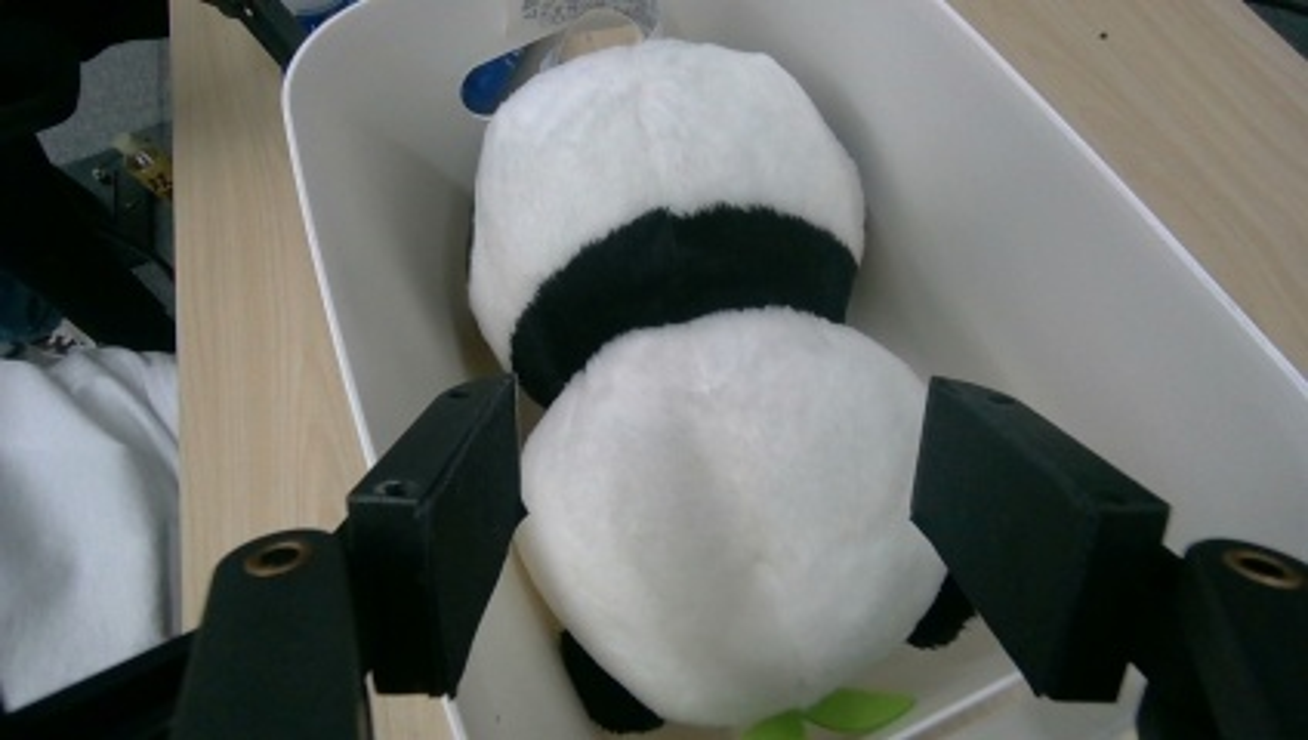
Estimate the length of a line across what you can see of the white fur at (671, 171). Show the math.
Actual size ≈ 12.1 cm
Opposite edges: (475, 230), (824, 126)
Apparent size = √((824 − 475)² + (230 − 126)²) = 364 px
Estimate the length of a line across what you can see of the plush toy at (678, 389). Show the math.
Actual size ≈ 10.2 cm
Opposite edges: (544, 416), (883, 349)
Apparent size = √((883 − 544)² + (416 − 349)²) = 346 px
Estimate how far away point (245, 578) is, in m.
0.06
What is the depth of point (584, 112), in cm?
20.7
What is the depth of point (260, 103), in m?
0.41
